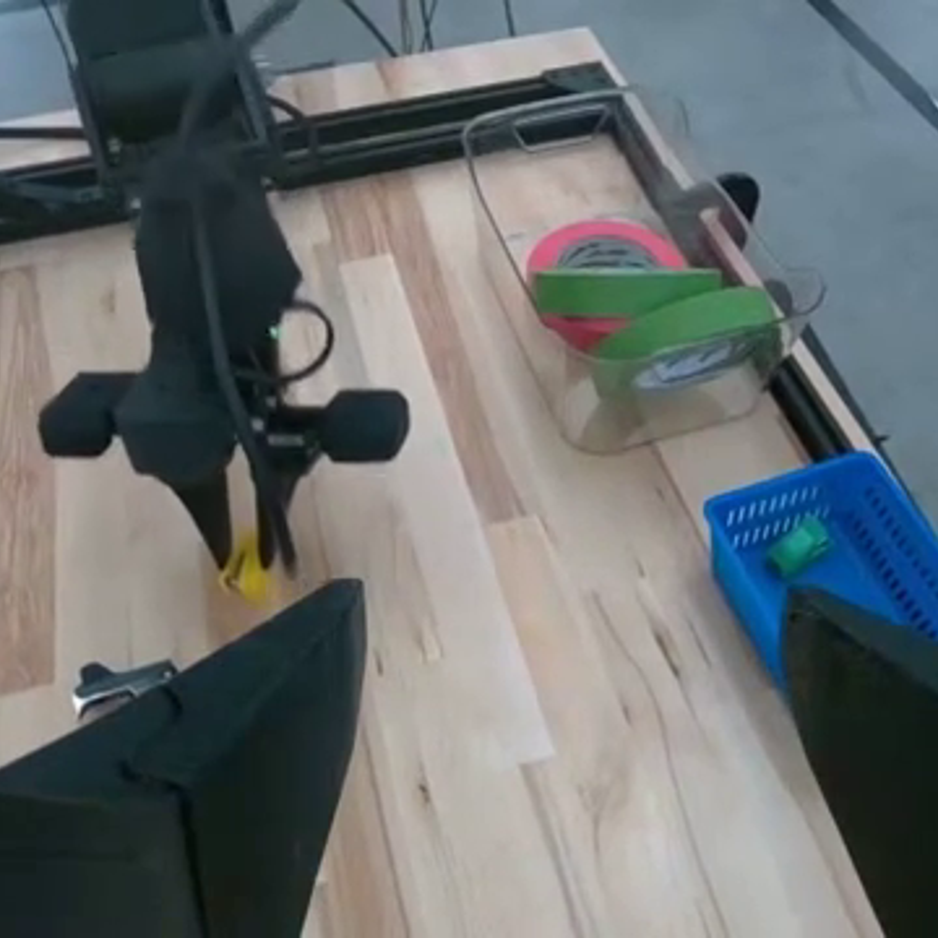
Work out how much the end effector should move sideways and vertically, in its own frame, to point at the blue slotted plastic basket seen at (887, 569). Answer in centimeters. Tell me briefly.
Move 22.0 cm to the right and 17.3 cm down.
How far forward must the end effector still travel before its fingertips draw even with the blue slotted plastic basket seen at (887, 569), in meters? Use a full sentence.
The gripper's remaining advance to be level with the blue slotted plastic basket seen at (887, 569) is 0.352 m.
